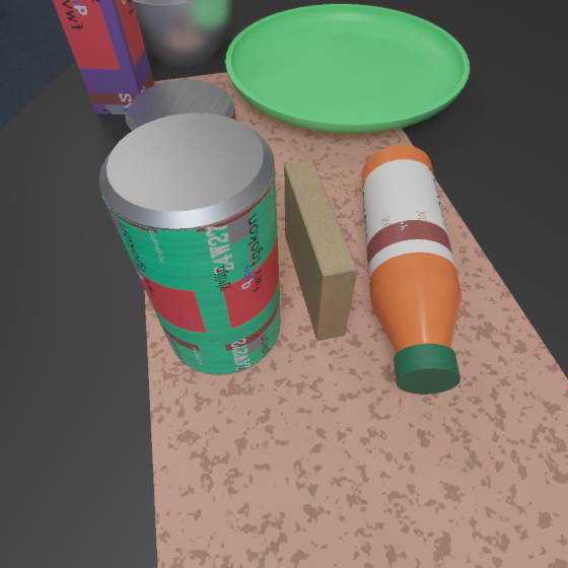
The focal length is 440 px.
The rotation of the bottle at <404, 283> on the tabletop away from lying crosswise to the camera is 87 degrees.
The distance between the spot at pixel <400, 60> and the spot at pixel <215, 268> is 0.372 m.
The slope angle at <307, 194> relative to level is 0 degrees.
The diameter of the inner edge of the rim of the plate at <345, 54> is 0.211 m.
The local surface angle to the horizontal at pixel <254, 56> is 24 degrees.
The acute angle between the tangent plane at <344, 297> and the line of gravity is 0 degrees.
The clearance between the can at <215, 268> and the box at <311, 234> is 0.017 m.
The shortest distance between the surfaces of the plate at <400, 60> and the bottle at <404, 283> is 0.057 m.
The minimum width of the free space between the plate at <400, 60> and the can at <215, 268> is 0.147 m.
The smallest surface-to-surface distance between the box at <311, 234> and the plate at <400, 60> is 0.095 m.
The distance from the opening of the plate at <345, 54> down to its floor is 0.019 m.
